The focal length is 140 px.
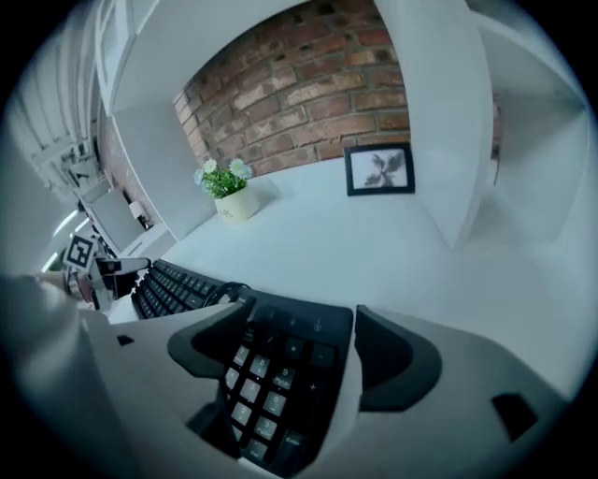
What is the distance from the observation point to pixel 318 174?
0.36 m

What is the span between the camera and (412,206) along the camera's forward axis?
0.763 ft

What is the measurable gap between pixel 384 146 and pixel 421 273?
0.28 metres

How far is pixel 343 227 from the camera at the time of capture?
0.788 feet

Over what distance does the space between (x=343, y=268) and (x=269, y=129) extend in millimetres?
459

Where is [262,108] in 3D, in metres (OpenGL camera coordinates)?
(-0.115, 0.392, -0.342)

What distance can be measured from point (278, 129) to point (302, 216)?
11.95 inches

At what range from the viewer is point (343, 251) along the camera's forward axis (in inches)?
7.81

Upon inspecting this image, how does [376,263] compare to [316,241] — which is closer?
[376,263]

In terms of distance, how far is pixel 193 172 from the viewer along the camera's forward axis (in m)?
0.45

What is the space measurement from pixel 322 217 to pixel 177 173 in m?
0.53

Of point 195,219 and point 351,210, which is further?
point 195,219

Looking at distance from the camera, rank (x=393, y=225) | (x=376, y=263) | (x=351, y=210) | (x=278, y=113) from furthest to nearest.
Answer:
(x=278, y=113), (x=351, y=210), (x=393, y=225), (x=376, y=263)

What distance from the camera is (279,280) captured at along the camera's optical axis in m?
0.19

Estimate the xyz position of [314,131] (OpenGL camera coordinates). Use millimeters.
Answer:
(44, 299, -355)

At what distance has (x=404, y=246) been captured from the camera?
6.71 inches

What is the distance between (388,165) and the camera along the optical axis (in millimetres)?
269
